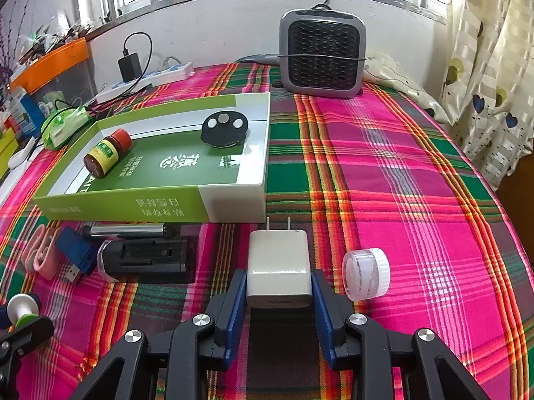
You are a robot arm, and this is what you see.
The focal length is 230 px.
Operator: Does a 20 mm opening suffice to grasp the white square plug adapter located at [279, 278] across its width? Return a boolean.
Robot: false
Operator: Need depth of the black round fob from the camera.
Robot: 206 mm
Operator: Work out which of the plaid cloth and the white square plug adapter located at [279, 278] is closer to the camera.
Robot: the white square plug adapter
